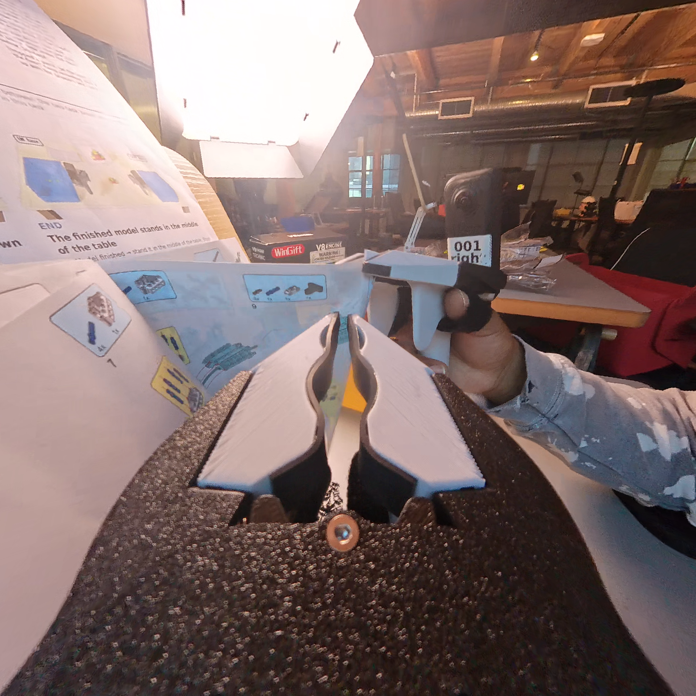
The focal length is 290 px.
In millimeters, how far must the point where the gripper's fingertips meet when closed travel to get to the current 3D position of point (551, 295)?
647

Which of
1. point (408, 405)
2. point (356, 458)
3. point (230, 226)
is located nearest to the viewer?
point (408, 405)

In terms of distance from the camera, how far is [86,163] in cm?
19.2

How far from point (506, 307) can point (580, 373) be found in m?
0.340

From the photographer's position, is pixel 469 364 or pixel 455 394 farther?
pixel 469 364

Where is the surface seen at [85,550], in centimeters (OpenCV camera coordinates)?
(-10.9, 8.4, 12.1)

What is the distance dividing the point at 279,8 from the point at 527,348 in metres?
0.475

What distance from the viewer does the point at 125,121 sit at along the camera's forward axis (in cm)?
23.5

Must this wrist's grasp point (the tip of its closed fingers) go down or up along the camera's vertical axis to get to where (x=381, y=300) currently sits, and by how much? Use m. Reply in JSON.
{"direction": "up", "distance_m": 0.021}

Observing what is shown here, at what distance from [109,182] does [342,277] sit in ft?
0.600

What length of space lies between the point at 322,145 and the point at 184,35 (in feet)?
0.713

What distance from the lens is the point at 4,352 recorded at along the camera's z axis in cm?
11.8

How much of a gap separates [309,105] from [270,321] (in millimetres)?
505

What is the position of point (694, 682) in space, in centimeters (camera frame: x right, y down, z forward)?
(25.7, 24.9, 21.7)

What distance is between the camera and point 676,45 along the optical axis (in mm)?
4009

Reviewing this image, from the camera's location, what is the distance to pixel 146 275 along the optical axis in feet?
0.583

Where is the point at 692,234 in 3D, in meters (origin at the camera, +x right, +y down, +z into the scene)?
(1.170, -0.386, 0.992)

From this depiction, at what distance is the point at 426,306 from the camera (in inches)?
7.41

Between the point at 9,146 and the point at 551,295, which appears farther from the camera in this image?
the point at 551,295

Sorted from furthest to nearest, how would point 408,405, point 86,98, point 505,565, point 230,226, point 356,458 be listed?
point 356,458, point 230,226, point 86,98, point 408,405, point 505,565

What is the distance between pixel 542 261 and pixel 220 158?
0.657 metres

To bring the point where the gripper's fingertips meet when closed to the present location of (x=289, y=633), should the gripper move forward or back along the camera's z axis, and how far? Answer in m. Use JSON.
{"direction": "back", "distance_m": 0.112}

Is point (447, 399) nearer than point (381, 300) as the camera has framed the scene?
Yes

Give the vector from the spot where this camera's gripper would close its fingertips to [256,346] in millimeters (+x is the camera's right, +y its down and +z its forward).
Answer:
(-59, 13, 37)

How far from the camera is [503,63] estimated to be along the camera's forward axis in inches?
184.79

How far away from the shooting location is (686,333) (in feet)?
2.718

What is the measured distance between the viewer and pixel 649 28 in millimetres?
4150
